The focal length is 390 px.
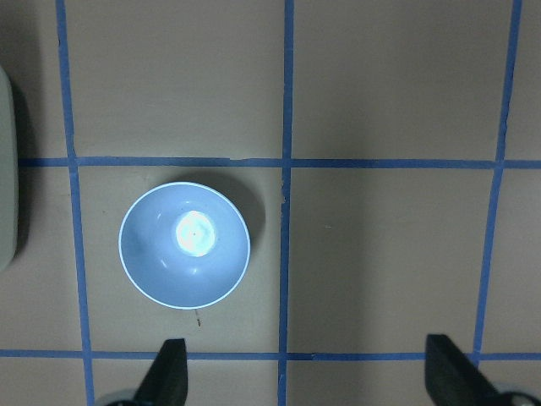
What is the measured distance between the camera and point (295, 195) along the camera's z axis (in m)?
0.452

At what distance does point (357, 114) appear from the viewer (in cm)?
43.4

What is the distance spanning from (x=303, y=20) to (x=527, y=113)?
0.268 meters

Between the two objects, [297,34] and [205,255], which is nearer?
[297,34]

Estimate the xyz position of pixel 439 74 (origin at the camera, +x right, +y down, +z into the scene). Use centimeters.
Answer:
(18.1, -14.2, 42.7)

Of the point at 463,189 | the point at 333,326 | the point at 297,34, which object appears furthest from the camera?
the point at 333,326

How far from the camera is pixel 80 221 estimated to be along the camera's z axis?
1.497ft

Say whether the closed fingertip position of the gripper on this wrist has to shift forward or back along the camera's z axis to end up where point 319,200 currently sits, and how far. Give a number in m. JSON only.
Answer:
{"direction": "forward", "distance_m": 0.292}

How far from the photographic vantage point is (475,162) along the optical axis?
0.443 meters

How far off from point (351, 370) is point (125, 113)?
407 mm

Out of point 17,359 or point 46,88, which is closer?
point 46,88

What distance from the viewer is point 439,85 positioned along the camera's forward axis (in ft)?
1.408

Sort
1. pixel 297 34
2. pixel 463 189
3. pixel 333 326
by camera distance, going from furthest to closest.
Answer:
pixel 333 326, pixel 463 189, pixel 297 34

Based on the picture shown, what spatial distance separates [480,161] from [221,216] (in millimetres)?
299

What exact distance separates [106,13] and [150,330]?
0.364 metres

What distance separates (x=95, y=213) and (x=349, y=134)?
12.04 inches

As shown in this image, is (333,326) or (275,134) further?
(333,326)

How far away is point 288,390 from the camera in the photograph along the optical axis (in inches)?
19.48

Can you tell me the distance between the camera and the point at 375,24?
1.372 feet

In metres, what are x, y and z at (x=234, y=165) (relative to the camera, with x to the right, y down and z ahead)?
(-0.043, -0.045, 0.446)

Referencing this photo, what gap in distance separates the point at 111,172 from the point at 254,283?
211mm

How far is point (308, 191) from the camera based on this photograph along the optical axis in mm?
450

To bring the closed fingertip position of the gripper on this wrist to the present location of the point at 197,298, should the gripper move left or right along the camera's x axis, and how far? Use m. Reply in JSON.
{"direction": "left", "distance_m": 0.095}

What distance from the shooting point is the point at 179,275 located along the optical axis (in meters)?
0.448

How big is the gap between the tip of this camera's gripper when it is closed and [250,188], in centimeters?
30.3

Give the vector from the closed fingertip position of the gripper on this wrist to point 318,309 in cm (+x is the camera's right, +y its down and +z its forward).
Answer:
(4.3, 7.0, 31.6)

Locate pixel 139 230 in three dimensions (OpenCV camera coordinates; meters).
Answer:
(-0.144, 0.028, 0.423)
